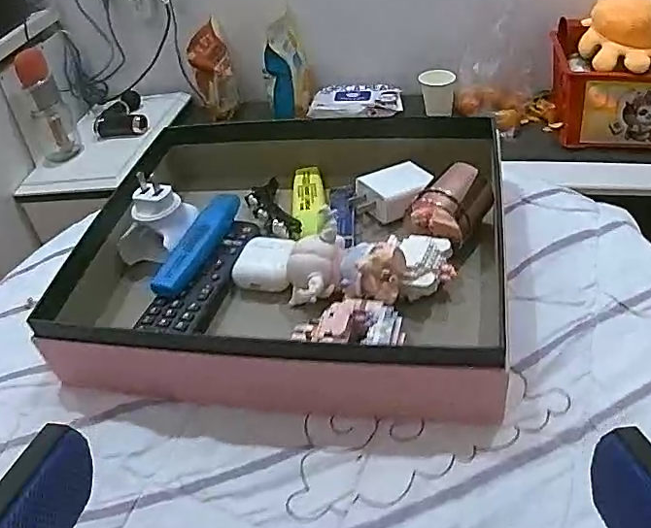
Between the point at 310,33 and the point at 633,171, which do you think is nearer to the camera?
the point at 633,171

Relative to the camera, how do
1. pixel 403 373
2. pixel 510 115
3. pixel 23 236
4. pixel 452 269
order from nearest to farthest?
pixel 403 373
pixel 452 269
pixel 510 115
pixel 23 236

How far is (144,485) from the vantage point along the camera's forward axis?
1.002 feet

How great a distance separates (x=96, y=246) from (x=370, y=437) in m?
0.237

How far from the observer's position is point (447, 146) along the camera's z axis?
1.493ft

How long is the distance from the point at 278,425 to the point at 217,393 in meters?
0.040

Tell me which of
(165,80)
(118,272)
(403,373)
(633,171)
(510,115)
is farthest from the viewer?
(165,80)

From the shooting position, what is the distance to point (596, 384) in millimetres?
308

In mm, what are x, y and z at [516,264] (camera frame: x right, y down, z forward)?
(128, 0, 390)

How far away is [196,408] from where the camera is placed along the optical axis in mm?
343

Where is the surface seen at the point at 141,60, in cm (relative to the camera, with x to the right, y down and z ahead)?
(-44.2, -48.6, 133.3)

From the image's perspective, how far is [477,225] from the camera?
399 millimetres

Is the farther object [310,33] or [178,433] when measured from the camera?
[310,33]

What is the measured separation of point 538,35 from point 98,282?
1.060 meters

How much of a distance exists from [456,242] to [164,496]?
0.782ft

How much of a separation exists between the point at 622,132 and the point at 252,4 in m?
0.807

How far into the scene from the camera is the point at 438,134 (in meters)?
0.453

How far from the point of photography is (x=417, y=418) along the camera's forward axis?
31.3 centimetres

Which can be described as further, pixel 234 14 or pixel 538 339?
pixel 234 14

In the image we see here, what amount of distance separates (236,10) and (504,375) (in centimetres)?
116.2

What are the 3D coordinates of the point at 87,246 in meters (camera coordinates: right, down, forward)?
(-0.168, -0.013, 0.400)

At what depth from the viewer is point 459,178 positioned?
40.3 cm

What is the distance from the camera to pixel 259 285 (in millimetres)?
397
